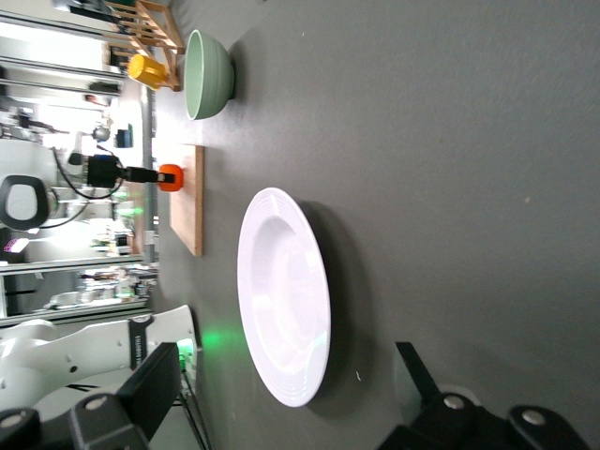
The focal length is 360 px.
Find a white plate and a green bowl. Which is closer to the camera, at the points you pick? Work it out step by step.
White plate: at (282, 280), depth: about 41.1 cm
Green bowl: at (209, 69), depth: about 51.9 cm
Compare the depths: 41.1 < 51.9
Answer: white plate
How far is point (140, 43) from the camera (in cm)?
107.0
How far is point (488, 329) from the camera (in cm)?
20.2
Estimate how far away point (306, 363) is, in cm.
34.3
